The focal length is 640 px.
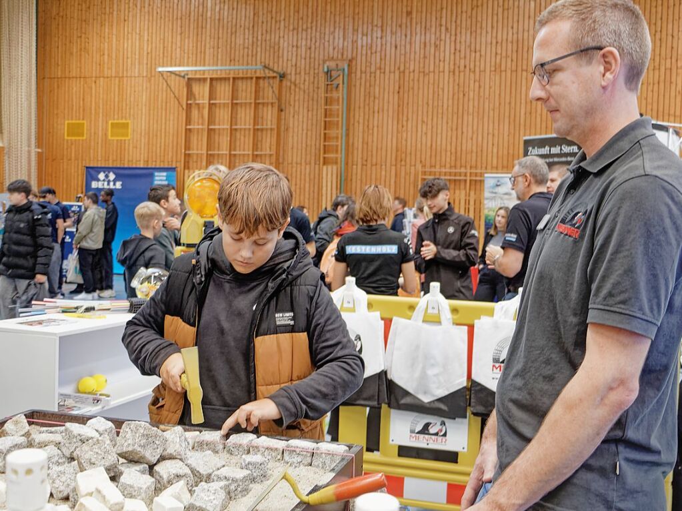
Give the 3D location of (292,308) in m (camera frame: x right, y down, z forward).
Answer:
(-0.14, 0.15, 1.84)

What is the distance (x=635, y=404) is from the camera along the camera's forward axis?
3.83 ft

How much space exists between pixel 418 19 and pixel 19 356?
11039 millimetres

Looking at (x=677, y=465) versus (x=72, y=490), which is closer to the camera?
(x=72, y=490)

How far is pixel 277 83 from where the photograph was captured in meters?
13.1

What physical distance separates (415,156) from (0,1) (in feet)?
31.6

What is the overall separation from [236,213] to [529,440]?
92 centimetres

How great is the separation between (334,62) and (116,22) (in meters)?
5.16

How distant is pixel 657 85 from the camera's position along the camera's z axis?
37.5 ft

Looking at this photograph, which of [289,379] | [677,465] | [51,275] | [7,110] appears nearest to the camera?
[289,379]

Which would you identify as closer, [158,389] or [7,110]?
[158,389]

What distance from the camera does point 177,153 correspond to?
13.8 metres

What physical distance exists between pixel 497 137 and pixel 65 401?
33.8 ft

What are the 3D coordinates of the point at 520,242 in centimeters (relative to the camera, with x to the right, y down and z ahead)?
(106, -7, 375)

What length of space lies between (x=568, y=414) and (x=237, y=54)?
522 inches

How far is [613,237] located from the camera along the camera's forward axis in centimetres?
111

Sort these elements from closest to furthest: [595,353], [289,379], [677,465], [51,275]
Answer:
[595,353] → [289,379] → [677,465] → [51,275]

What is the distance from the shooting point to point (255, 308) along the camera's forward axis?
181 centimetres

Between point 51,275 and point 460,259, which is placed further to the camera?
point 51,275

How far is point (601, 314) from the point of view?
3.59 ft

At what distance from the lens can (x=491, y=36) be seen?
39.7 ft

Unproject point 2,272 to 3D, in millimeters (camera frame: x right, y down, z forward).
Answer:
(-3505, 172, 6586)

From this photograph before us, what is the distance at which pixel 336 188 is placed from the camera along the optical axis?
1283cm
